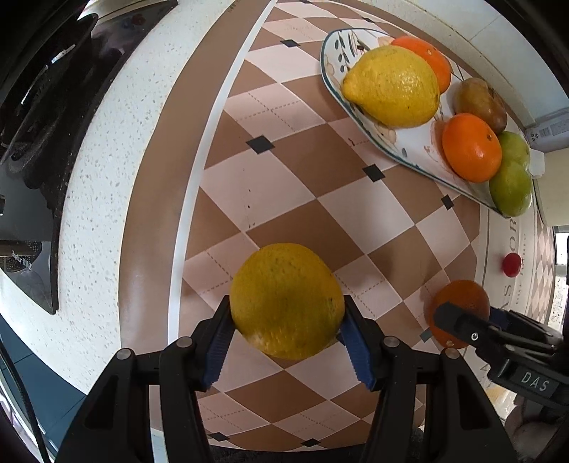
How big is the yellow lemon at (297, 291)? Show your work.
True span ≈ 5.1 cm
Opposite edges: (248, 341), (325, 264)
Apparent span = √((325 - 248)² + (341 - 264)²) = 109 px
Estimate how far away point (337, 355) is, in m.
0.150
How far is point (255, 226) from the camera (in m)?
0.143
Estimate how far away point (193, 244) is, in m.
0.139
